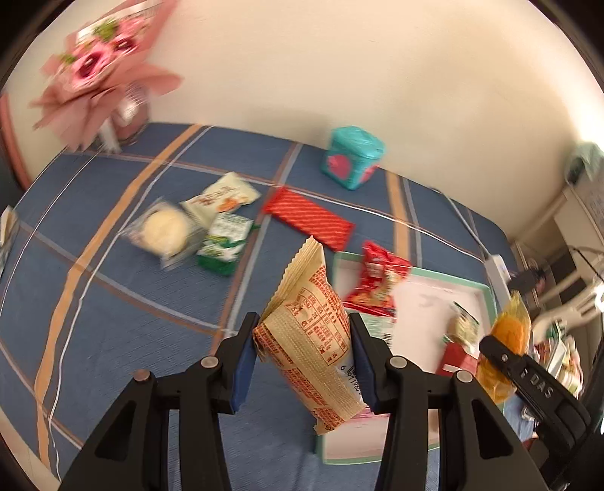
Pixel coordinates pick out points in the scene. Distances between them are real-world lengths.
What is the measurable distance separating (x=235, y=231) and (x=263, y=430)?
21.7 cm

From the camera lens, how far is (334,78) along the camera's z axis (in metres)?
0.32

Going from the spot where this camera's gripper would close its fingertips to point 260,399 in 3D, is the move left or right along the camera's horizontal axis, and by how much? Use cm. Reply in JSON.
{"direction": "left", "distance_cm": 3.9}

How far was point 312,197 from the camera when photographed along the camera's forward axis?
13.65 inches

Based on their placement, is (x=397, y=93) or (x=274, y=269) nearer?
(x=274, y=269)

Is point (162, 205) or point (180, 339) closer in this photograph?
point (180, 339)

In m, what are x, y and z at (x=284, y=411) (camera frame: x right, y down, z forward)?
(-0.016, 0.149, 0.193)

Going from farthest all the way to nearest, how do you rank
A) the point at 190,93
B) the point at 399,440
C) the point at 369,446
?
the point at 190,93, the point at 369,446, the point at 399,440

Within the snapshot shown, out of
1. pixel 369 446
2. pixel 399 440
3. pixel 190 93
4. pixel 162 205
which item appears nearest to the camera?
pixel 399 440

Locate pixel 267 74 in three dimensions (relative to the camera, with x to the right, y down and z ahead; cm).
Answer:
(-6.2, -34.0, 32.2)

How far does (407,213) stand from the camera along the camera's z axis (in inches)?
14.86

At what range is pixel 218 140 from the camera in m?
0.39

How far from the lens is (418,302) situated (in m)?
0.29

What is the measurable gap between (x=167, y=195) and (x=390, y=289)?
33.0cm

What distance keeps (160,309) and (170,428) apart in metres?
0.13

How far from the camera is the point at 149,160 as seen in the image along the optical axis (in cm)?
32.9

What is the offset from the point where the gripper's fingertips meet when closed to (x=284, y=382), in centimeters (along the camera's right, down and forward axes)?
(-1.7, 8.7, 7.8)

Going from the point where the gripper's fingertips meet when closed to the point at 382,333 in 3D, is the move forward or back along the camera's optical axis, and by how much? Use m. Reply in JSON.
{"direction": "forward", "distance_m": 0.092}

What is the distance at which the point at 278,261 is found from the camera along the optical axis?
27.9 centimetres

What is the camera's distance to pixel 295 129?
41.3 cm

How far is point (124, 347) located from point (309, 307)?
225 mm

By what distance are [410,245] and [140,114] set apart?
1.979 ft

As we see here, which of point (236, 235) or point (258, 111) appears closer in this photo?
point (236, 235)

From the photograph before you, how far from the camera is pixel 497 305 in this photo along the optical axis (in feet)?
1.07

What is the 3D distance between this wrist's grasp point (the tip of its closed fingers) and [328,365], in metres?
0.04

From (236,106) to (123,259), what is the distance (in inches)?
13.99

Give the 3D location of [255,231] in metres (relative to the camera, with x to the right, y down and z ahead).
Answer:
(-0.059, -0.036, 0.294)
